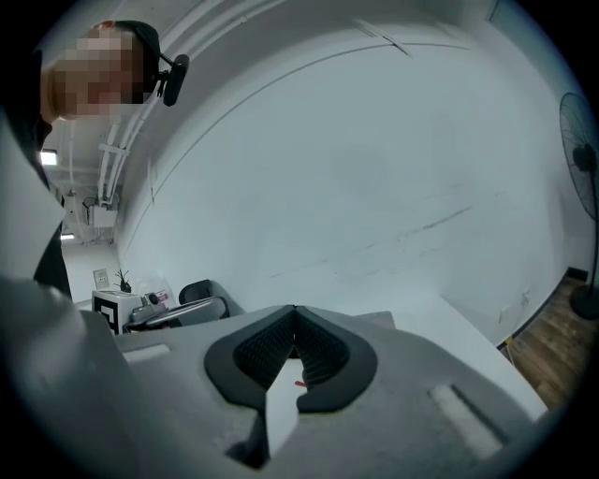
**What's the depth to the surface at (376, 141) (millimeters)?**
Roughly 507 mm from the viewpoint.

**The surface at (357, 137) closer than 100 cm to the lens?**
yep

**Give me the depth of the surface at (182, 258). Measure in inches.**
Approximately 39.7 in.

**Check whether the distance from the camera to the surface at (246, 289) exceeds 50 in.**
nope

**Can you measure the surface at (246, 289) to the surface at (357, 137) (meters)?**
Just about 0.978 m.

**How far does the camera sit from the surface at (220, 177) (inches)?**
The camera is 31.3 in from the surface at (220, 177).

